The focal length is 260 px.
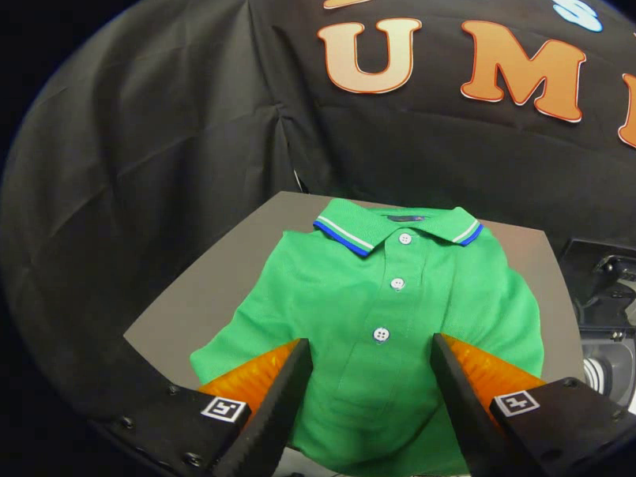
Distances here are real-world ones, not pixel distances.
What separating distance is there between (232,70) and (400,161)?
2.322 ft

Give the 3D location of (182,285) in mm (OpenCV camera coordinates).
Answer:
(-136, 51, 229)

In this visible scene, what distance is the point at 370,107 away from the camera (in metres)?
0.748

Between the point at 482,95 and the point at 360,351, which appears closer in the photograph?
the point at 360,351

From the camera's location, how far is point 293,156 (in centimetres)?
101.8

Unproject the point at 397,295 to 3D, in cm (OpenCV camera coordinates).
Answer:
(5.8, 4.9, 18.0)

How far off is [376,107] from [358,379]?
0.862 metres

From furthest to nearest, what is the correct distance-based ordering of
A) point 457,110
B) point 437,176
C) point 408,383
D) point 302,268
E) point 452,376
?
point 437,176 > point 457,110 > point 302,268 > point 408,383 > point 452,376

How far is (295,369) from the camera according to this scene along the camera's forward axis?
0.118 metres

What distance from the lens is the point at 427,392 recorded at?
0.386ft

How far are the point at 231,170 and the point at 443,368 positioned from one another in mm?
884

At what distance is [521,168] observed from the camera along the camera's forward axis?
1.954 feet

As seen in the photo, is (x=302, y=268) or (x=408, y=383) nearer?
(x=408, y=383)

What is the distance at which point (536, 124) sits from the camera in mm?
478

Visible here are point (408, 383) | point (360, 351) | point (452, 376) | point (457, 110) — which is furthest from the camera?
point (457, 110)

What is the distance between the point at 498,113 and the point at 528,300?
27.99 inches

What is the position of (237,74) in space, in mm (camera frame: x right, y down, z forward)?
(-314, -631, 682)

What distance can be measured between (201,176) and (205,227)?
19.6 cm

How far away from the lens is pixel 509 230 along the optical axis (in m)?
0.264

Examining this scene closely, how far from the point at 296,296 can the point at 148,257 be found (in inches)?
27.92

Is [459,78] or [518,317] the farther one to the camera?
[459,78]

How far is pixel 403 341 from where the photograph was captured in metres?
0.149

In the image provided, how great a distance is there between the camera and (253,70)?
28.16 inches
